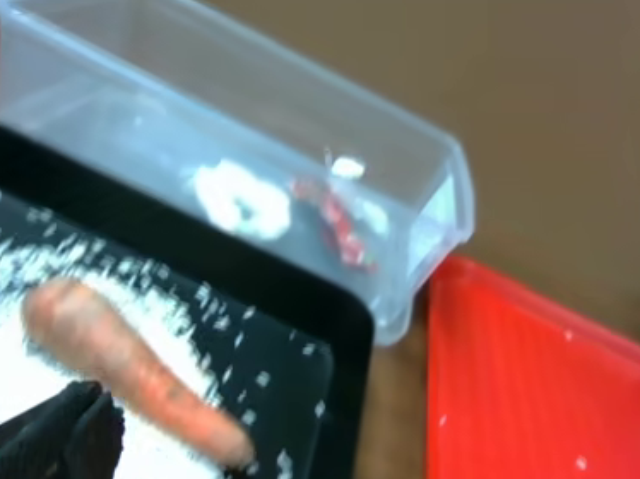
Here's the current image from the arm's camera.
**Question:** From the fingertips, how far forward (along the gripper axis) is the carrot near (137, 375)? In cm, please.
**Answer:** 12.0 centimetres.

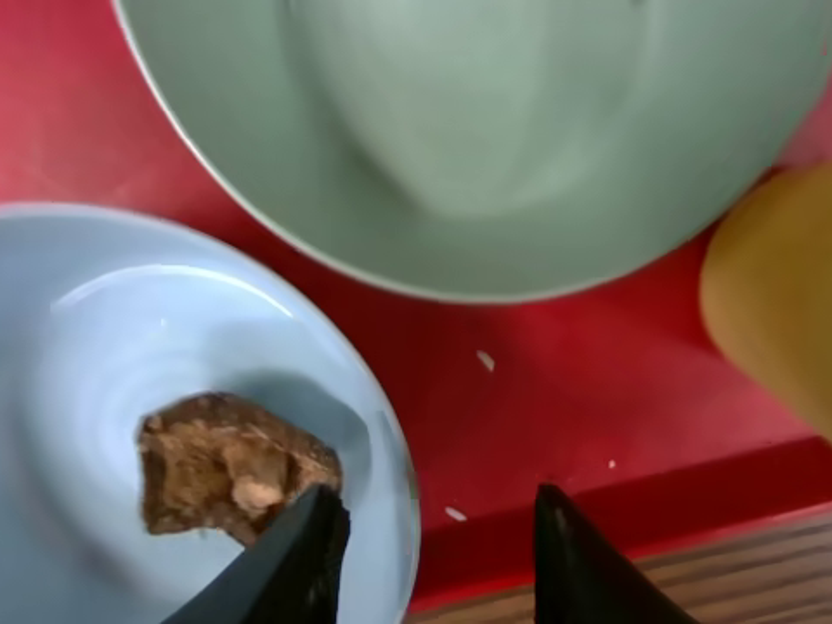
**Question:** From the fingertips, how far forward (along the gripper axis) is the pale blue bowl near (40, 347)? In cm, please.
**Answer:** 3.8 centimetres.

